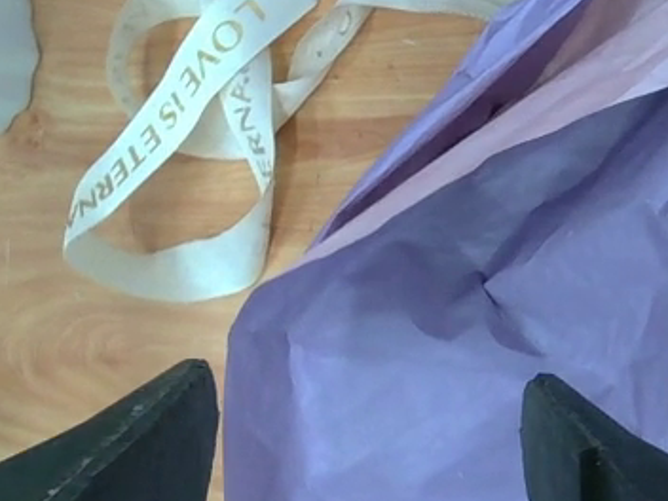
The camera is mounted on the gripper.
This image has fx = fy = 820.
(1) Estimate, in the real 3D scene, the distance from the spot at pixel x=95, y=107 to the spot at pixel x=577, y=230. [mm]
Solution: 244 millimeters
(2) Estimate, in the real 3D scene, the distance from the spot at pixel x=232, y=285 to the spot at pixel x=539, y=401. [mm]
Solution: 212 millimeters
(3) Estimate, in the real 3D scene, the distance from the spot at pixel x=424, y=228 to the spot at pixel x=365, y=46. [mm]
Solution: 88 millimeters
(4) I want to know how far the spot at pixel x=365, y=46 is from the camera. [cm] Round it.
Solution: 28 centimeters
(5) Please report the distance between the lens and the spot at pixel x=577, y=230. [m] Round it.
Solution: 0.19 meters
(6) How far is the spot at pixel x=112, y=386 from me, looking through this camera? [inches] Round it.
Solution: 15 inches
